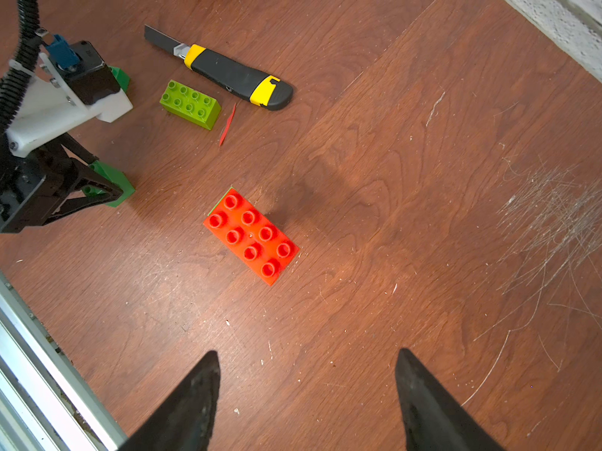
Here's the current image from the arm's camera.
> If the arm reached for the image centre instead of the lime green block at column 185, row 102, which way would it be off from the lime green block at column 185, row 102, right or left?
right
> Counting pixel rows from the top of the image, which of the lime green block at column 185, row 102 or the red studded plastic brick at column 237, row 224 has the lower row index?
the lime green block
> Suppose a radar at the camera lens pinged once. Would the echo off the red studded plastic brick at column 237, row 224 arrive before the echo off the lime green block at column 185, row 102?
yes
